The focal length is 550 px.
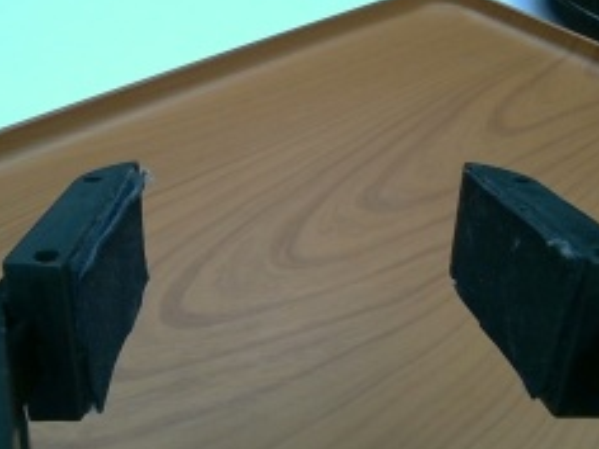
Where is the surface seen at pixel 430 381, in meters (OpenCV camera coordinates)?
(0.040, 0.049, 0.175)

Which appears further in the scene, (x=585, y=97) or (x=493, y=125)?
(x=585, y=97)

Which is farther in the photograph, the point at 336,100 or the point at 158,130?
the point at 336,100

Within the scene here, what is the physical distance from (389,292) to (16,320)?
144 mm

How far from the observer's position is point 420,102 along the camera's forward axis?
0.944 feet

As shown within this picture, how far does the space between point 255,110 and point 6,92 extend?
127 millimetres

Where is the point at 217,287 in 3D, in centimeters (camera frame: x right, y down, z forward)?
(-2.9, 2.2, 19.2)

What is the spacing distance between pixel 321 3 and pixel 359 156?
172mm

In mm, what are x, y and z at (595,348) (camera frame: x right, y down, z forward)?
(40, 17, 78)

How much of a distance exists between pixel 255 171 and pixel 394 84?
10.7cm

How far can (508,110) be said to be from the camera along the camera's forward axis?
289 millimetres

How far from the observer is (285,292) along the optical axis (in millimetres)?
194

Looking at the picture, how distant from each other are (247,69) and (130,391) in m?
0.19

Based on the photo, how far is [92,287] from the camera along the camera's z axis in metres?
0.08

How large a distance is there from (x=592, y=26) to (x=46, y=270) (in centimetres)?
40.6

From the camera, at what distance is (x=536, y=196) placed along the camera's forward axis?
0.09 meters

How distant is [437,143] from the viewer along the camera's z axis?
0.865ft

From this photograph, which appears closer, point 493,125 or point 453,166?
point 453,166

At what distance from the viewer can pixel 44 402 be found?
3.00 inches

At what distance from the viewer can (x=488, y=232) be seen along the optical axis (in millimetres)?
96

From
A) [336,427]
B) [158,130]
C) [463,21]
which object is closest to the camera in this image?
[336,427]

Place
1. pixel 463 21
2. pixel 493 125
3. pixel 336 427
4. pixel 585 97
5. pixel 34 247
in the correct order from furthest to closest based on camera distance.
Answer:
pixel 463 21
pixel 585 97
pixel 493 125
pixel 336 427
pixel 34 247

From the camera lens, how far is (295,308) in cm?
18.9
